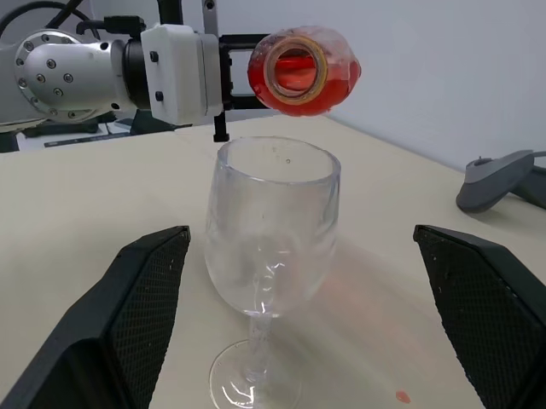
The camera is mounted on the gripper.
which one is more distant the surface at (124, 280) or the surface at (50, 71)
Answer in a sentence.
It's the surface at (50, 71).
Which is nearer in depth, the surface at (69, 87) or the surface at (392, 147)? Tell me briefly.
The surface at (69, 87), it seems.
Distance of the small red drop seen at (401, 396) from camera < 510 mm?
Yes
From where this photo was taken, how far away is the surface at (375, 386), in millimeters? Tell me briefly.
Depth: 251 mm.
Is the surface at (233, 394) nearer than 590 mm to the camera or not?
Yes
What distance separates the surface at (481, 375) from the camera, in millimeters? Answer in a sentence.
The camera is 71 mm from the surface at (481, 375).
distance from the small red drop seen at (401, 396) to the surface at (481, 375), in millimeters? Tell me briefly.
Roughly 209 mm in a straight line.
